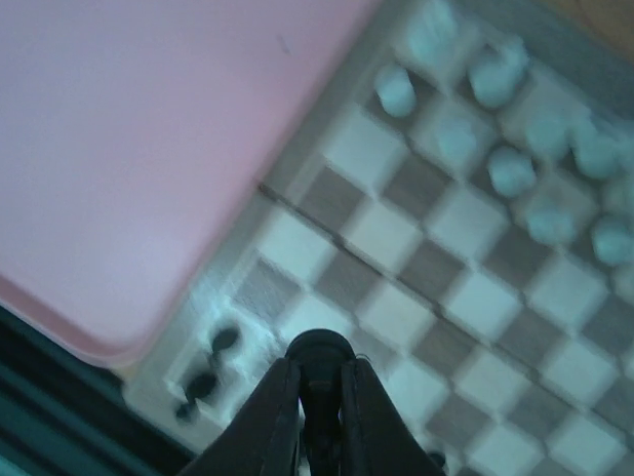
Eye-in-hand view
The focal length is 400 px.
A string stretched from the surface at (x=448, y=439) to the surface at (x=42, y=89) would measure 30 centimetres.
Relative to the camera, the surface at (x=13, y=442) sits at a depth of 26 centimetres.
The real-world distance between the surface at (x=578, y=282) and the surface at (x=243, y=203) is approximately 17 centimetres.
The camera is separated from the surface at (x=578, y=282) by 20 centimetres.
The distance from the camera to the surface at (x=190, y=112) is 22 centimetres.
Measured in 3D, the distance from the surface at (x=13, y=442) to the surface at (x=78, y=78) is 24 centimetres.
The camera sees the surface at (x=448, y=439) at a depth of 21 centimetres.
